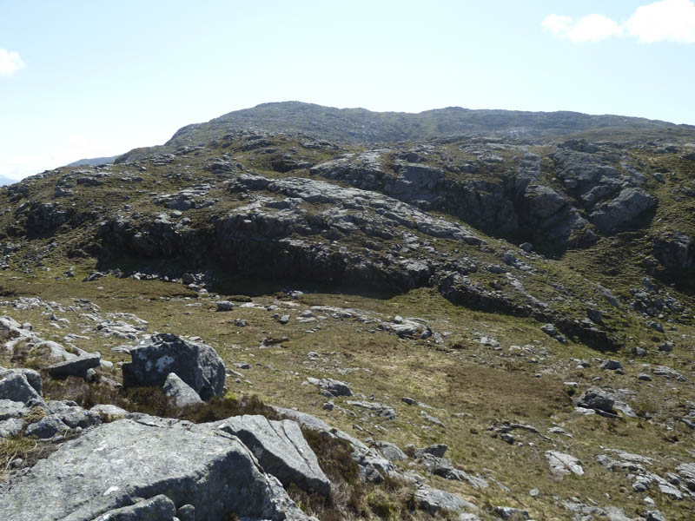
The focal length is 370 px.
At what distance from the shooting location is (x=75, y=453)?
7.05 meters

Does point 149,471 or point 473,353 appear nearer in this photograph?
point 149,471

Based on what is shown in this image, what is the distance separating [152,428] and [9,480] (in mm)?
2584

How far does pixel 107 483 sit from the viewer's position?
6242 millimetres

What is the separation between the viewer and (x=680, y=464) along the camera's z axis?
62.8 ft

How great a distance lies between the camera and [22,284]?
46.7 meters

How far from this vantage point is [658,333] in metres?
42.1

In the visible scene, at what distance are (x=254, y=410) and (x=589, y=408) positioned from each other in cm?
2352

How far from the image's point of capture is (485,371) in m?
31.1

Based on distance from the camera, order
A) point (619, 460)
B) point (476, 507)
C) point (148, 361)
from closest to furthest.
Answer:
point (476, 507) < point (148, 361) < point (619, 460)

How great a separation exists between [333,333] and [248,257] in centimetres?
2603

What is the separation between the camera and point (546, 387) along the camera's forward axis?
93.9ft

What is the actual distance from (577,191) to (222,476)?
279 ft

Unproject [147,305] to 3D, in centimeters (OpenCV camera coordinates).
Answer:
(-2250, 503, 4209)

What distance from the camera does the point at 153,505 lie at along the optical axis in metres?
5.95

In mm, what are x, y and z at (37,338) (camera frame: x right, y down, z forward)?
(-15542, 3902, 18797)

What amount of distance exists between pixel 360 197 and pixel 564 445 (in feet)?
177

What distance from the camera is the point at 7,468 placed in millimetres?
6609

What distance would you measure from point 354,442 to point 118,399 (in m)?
8.45

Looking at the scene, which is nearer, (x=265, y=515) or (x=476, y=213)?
(x=265, y=515)

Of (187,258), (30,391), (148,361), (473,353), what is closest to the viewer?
(30,391)

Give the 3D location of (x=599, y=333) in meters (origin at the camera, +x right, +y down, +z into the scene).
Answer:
(27.37, 7.87, 40.62)

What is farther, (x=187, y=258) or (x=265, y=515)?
(x=187, y=258)
